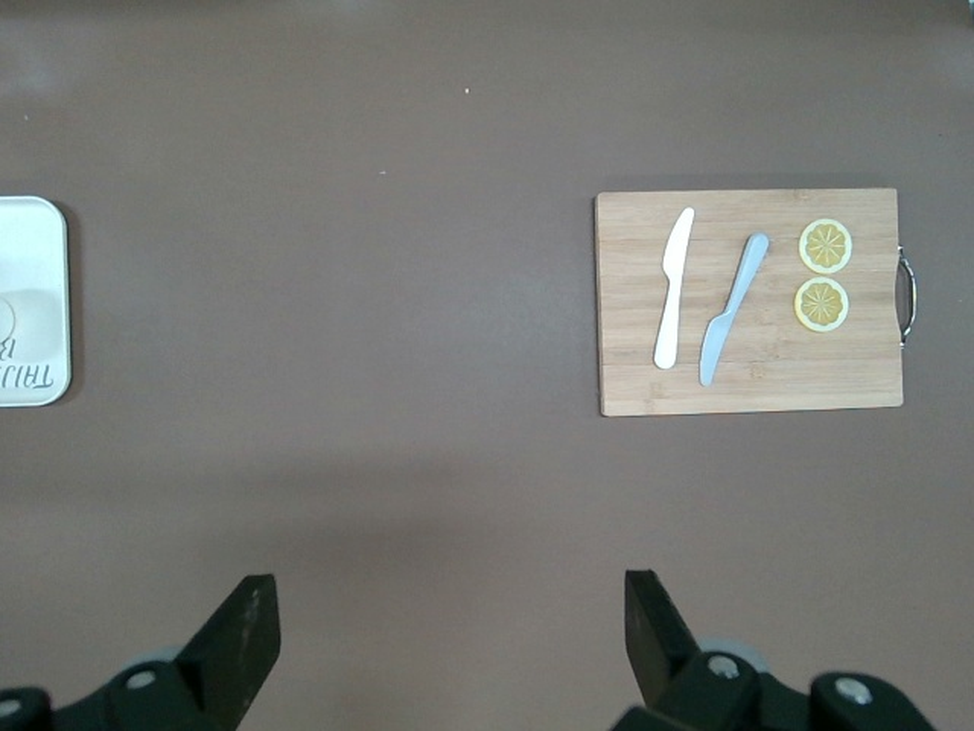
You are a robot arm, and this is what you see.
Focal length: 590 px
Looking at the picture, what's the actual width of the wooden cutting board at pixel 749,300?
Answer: 32.8 cm
